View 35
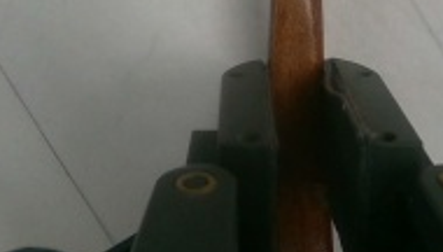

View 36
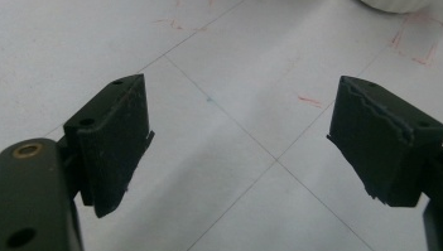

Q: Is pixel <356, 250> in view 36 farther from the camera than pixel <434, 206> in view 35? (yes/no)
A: yes
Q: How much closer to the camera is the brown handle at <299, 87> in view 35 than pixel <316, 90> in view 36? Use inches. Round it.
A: 3
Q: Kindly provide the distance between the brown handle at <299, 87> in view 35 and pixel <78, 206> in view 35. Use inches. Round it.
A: 3
